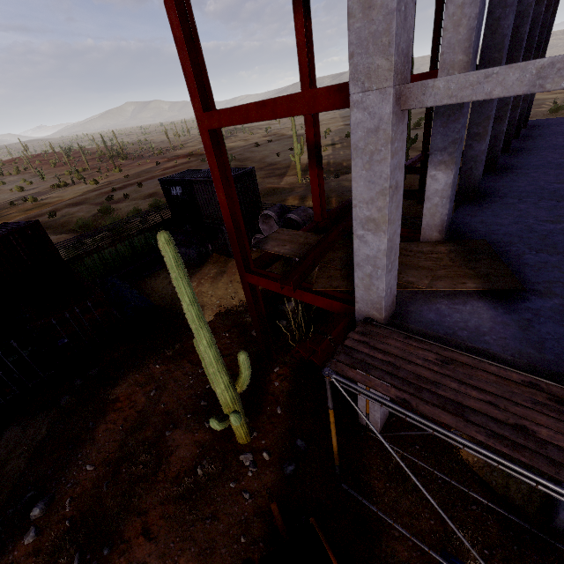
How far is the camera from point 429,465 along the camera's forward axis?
6797 millimetres

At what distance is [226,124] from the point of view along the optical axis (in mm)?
5793

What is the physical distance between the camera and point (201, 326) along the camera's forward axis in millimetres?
5750

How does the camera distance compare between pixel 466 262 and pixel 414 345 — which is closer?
pixel 414 345

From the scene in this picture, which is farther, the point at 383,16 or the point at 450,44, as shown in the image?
the point at 450,44

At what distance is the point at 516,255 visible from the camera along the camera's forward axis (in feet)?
23.0

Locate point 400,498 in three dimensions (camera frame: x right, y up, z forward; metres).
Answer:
(2.66, -4.85, 6.32)

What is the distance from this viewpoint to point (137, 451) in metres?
7.98

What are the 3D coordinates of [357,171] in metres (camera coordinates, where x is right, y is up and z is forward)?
(1.17, 1.72, 4.39)

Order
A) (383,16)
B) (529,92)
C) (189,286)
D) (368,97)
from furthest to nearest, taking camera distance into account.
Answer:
(189,286) → (368,97) → (383,16) → (529,92)

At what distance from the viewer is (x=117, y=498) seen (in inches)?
282

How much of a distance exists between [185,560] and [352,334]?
19.8ft

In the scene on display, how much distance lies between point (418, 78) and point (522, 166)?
10039 mm

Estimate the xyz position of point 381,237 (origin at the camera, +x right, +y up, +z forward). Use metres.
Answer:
(1.65, 0.74, 4.69)

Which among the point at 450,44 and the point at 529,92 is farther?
the point at 450,44

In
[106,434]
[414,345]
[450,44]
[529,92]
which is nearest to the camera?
[529,92]

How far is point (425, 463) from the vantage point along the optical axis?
680 centimetres

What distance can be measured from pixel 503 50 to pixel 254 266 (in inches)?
376

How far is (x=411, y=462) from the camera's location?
6902mm

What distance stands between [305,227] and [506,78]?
7.32 metres

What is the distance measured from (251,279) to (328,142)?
7620cm

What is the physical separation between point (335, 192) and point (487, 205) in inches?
649

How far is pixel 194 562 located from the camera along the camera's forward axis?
19.5ft
